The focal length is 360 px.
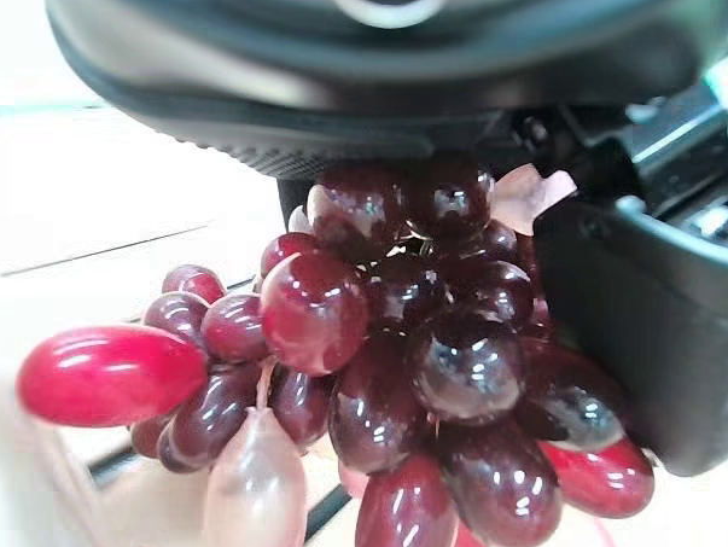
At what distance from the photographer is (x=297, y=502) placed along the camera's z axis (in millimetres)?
78

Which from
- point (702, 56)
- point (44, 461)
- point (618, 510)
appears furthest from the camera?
point (44, 461)

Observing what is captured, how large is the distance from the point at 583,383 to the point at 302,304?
53 millimetres

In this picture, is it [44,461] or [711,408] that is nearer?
[711,408]

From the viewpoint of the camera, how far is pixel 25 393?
0.069 m

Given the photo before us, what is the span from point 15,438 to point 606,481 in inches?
6.92

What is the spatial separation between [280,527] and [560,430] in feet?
0.195

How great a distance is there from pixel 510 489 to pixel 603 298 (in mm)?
37

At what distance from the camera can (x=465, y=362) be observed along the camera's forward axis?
0.062m

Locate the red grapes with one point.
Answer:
(411, 376)

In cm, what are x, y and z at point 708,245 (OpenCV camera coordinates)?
(5.1, -0.4, 5.3)

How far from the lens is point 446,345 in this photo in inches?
2.51

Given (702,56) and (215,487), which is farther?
(215,487)

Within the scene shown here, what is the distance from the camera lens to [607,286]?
5.9 centimetres

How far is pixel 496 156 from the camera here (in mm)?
74

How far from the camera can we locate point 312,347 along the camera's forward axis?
0.228 ft

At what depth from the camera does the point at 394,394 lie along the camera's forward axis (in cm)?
7.0

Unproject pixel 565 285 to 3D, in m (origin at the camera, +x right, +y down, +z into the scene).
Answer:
(0.038, 0.002, 0.067)
